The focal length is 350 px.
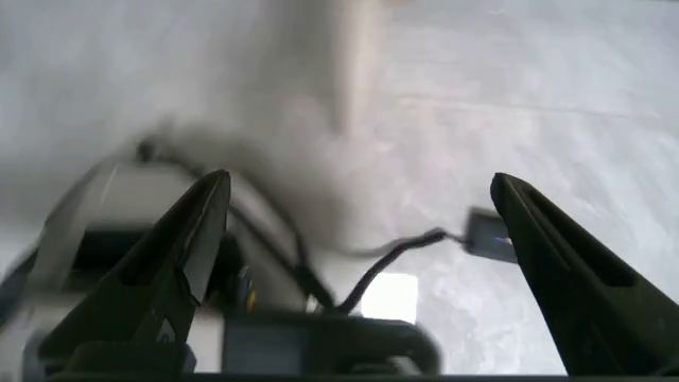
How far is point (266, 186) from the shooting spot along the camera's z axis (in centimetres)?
81.9

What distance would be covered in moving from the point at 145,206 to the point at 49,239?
0.174 m

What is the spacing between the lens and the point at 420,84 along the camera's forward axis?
2.698 ft

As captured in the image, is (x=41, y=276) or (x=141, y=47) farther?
(x=141, y=47)

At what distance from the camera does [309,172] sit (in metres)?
0.821

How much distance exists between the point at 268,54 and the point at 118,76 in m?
0.366

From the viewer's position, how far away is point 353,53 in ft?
2.705

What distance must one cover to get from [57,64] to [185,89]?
0.315 meters

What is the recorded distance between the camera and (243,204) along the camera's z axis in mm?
567

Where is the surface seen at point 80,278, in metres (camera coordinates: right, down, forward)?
(-0.428, 0.148, 0.572)

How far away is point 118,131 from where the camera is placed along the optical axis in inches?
32.59

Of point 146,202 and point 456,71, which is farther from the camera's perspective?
point 456,71

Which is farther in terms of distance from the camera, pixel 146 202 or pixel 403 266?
pixel 403 266

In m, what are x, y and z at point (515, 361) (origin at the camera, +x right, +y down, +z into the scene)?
(0.412, 0.401, 0.805)

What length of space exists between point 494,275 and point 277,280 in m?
0.528

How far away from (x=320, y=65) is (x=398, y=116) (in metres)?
0.220

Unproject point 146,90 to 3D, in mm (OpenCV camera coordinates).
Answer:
(-458, -236, 828)

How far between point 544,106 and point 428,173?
1.042 feet

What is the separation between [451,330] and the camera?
0.808 meters

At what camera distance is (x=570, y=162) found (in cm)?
81.2

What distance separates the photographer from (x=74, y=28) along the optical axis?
0.830 metres
